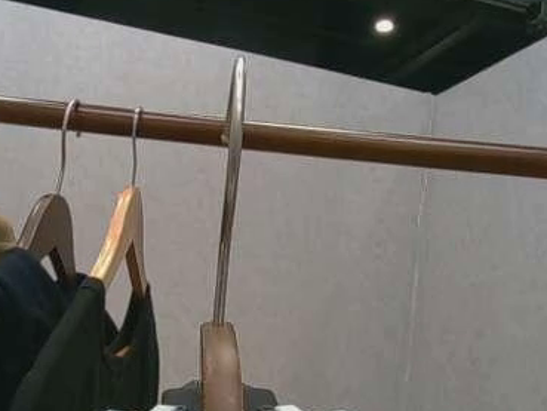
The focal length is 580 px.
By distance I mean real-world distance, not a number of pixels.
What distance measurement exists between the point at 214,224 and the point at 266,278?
0.28m

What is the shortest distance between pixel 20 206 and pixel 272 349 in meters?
1.03

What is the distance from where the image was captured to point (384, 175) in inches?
91.25

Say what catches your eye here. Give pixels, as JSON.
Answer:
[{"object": "brown wooden hanger", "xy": [221, 389]}]

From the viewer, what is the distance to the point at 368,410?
7.156 ft

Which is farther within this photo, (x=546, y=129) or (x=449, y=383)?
(x=449, y=383)

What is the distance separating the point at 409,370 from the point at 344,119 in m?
0.97

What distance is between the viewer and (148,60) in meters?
2.15

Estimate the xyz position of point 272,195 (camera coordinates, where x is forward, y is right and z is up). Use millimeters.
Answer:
(2222, -10, 36)

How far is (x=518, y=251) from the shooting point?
162.7cm

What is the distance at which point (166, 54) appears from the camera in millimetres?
2169

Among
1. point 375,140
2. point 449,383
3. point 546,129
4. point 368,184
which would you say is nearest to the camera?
point 375,140

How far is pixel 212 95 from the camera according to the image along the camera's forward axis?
2204 millimetres

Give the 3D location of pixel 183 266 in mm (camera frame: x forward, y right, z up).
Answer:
(2093, -329, -222)

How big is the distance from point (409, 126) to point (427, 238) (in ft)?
1.43

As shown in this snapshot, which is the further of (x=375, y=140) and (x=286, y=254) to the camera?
(x=286, y=254)

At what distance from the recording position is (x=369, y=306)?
2268 mm

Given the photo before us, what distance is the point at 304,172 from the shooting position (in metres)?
2.26
